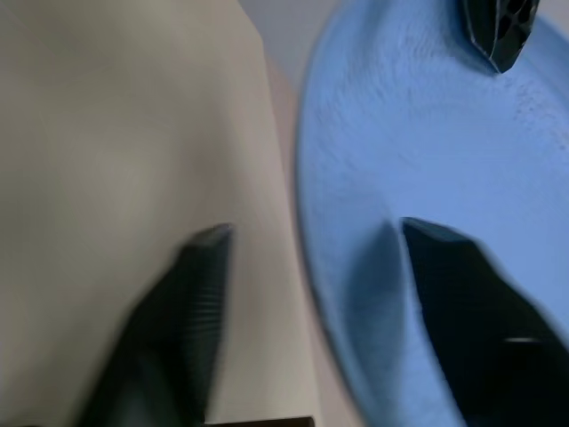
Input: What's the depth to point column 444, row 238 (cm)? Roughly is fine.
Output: 8 centimetres
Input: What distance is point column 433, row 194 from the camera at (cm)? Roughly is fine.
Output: 12 centimetres
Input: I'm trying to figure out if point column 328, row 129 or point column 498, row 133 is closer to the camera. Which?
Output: Point column 328, row 129
